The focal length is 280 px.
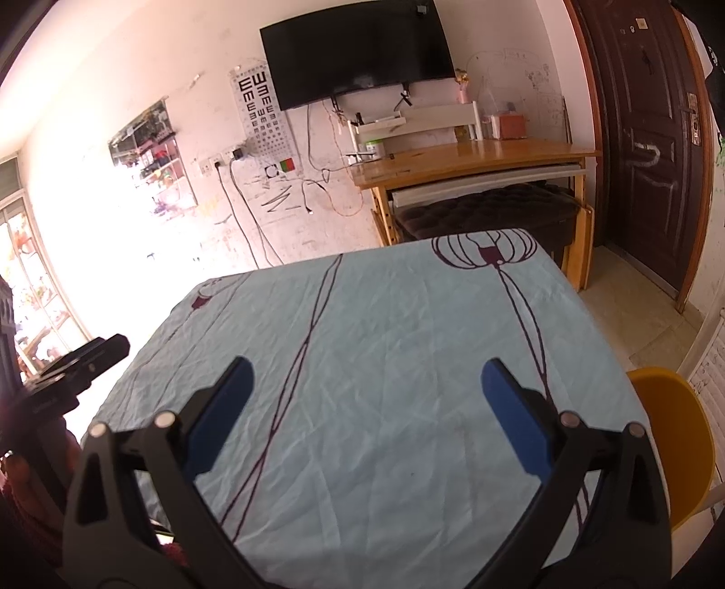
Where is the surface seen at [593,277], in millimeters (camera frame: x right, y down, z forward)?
(1303, -47, 1219)

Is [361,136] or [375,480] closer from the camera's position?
[375,480]

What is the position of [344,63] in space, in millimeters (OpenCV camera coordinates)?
(-119, -1139, 1093)

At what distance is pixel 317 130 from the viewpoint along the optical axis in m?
1.324

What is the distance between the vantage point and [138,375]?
10.56 inches

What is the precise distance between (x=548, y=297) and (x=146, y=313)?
2605 millimetres

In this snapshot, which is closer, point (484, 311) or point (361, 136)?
point (484, 311)

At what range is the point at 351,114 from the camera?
1.285 m

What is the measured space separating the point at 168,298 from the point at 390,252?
209.9cm

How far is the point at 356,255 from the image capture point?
389mm

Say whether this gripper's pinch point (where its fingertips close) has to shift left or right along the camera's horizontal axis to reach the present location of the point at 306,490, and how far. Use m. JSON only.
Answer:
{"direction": "left", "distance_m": 0.039}

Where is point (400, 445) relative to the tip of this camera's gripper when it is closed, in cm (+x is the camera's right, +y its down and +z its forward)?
(2.0, 6.3, 2.5)

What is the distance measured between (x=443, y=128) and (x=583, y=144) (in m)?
1.018

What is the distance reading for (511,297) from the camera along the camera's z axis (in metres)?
0.244

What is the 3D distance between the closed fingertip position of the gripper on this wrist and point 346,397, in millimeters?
85

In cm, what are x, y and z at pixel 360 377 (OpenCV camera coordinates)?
(-0.6, 7.2, 21.3)

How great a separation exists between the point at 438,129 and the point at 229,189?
1.256 m

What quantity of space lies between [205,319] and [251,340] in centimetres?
12.4

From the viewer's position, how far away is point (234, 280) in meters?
0.427

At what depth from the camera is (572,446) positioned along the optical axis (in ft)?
0.170

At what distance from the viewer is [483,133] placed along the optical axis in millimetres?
1342

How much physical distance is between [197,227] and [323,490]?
183.0cm

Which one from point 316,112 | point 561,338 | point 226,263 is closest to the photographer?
point 561,338

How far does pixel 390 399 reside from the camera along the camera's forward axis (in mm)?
188

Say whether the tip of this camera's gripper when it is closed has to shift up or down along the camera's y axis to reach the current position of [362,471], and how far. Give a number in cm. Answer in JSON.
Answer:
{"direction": "down", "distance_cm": 7.7}

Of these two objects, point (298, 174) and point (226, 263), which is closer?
point (298, 174)

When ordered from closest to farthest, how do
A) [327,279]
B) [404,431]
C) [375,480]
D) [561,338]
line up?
[375,480] < [404,431] < [561,338] < [327,279]
